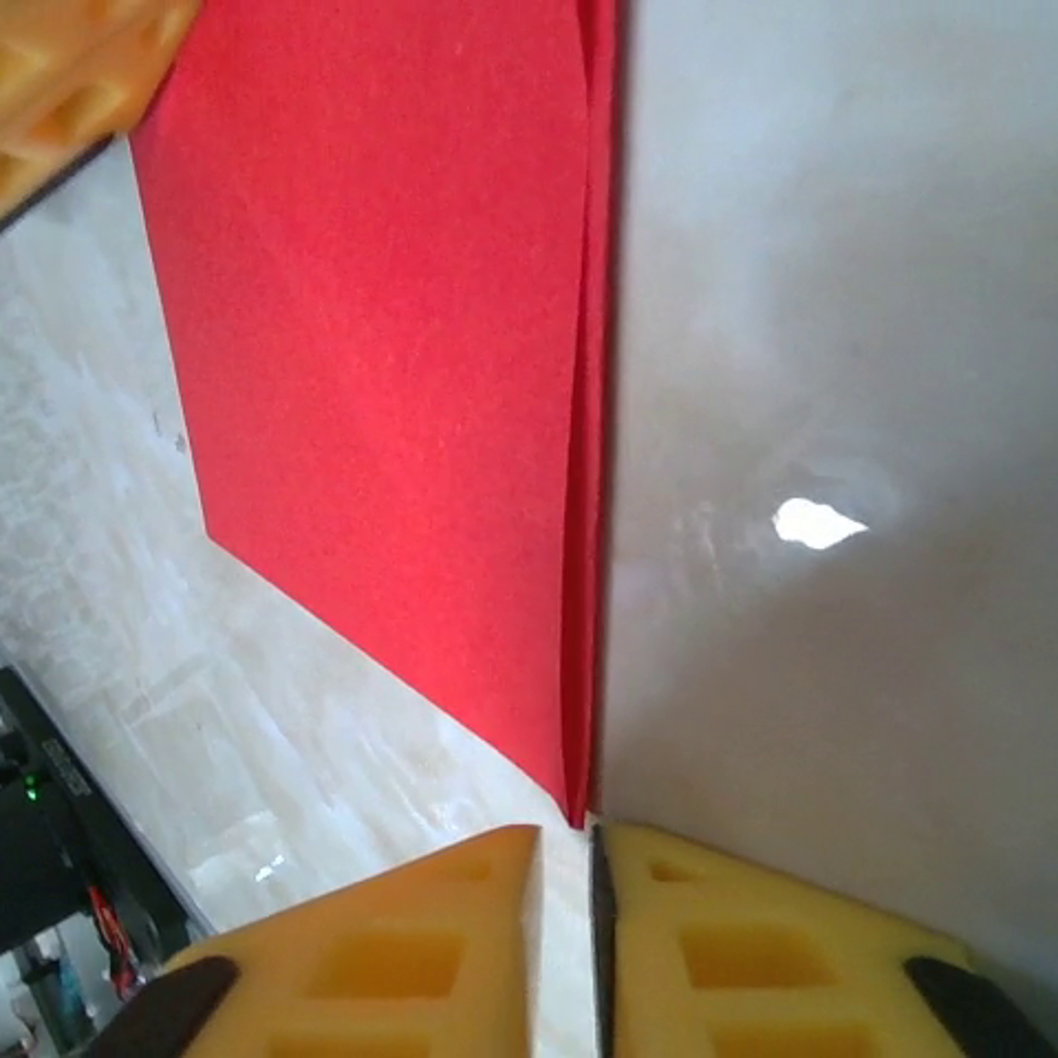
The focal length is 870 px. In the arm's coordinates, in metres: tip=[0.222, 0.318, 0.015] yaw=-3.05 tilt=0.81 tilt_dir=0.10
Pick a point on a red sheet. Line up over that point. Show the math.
Red sheet: at (375, 177)
Going straight down, the gripper lands at: (591, 853)
Offset right in the picture ≈ -0.031 m
Offset up in the picture ≈ 0.067 m
Picture right, in the arm's axes = (cos(yaw), sin(yaw)) = (cos(-3.05), sin(-3.05)) = (-0.996, -0.091)
Picture up, in the arm's axes = (-sin(yaw), cos(yaw)) = (0.091, -0.996)
Move = offset right × picture right + offset up × picture up = -0.031 × (-0.996, -0.091) + 0.067 × (0.091, -0.996) = (0.037, -0.064) m
Goal = tip + move = (0.222, 0.318) + (0.037, -0.064) = (0.259, 0.254) m
Distance to move = √(0.037² + (-0.064)²) = 0.074 m
Already lined up (within 0.02 m)? 0.074 ≥ 0.02, so no
